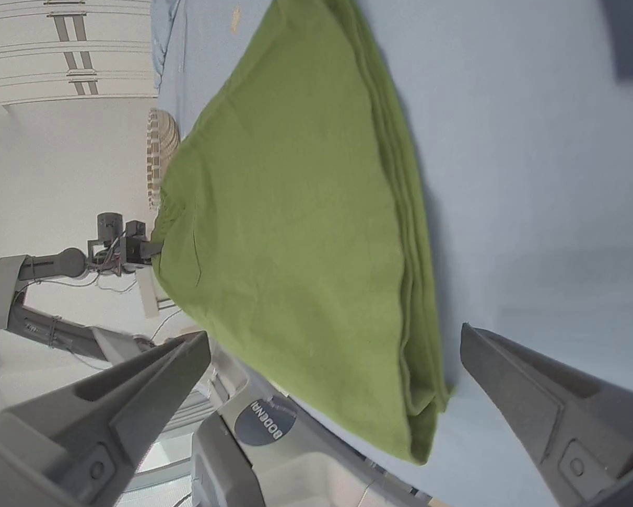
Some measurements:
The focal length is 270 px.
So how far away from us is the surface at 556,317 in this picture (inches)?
About 2.9 inches.
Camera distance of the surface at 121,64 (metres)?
About 1.447 metres.
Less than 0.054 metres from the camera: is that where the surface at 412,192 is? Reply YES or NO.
NO.
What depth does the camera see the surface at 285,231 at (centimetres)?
About 18.6 centimetres.
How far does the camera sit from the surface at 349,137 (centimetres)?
About 12.3 centimetres.
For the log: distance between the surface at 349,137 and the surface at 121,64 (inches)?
About 93.6 inches.
